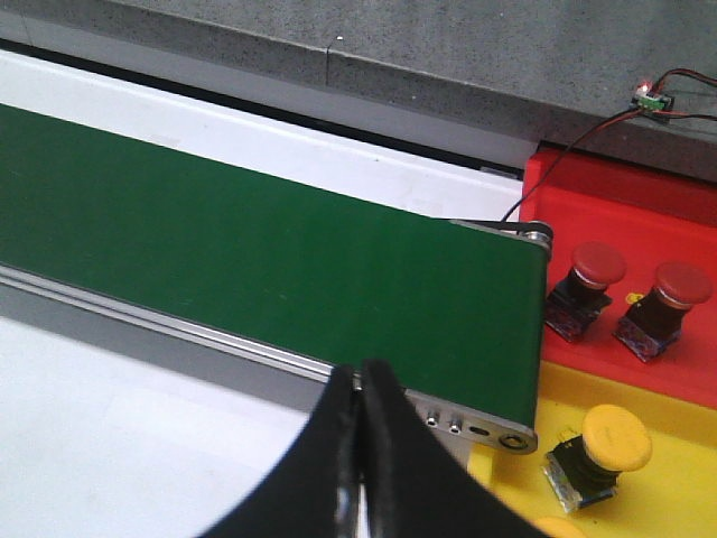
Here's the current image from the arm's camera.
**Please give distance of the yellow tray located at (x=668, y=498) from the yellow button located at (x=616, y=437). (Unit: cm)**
9.8 centimetres.

